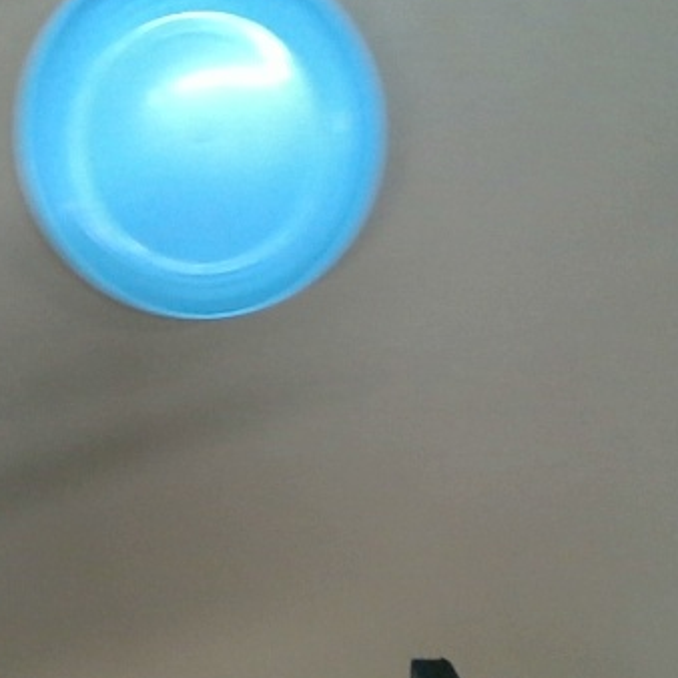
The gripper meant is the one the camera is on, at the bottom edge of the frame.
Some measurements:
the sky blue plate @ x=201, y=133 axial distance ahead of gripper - 30 cm.
